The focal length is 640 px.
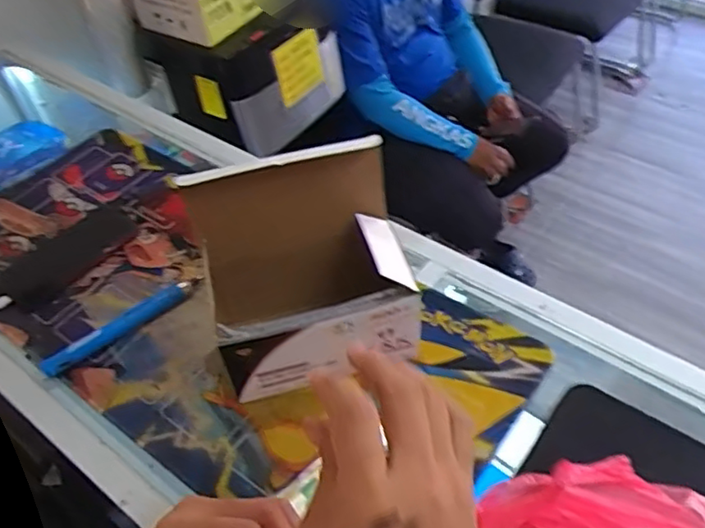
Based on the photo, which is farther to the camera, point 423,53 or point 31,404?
point 423,53

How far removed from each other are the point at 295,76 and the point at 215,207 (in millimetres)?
760

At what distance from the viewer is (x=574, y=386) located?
0.580 metres

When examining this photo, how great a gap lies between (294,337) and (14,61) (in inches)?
37.69

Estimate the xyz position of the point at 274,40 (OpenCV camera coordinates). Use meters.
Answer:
(-0.145, -0.415, 1.191)

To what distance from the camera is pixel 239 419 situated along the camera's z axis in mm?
591

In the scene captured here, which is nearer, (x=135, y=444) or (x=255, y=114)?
(x=135, y=444)

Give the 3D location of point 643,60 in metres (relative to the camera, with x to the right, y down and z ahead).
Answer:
(1.110, -0.779, 2.453)

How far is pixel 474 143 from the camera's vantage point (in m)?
1.608

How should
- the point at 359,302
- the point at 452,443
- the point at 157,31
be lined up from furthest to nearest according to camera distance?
the point at 157,31 > the point at 359,302 > the point at 452,443

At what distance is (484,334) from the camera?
0.628 meters

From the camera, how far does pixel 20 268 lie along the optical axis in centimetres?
76.4

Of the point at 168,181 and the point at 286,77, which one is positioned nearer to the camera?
the point at 168,181

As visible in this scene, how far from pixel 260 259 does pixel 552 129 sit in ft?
3.795

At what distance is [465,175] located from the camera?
158.0 centimetres

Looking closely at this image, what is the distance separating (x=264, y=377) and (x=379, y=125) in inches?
40.40

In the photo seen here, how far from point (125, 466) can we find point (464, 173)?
118.1cm

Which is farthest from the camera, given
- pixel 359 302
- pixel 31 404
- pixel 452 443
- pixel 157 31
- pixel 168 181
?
pixel 157 31

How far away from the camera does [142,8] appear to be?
114.8 cm

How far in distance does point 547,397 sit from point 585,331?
3.55 inches

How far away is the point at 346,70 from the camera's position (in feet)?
4.658

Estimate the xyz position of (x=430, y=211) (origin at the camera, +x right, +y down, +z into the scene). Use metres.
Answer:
(0.199, -0.135, 1.637)

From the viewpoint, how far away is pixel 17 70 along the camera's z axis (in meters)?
1.191
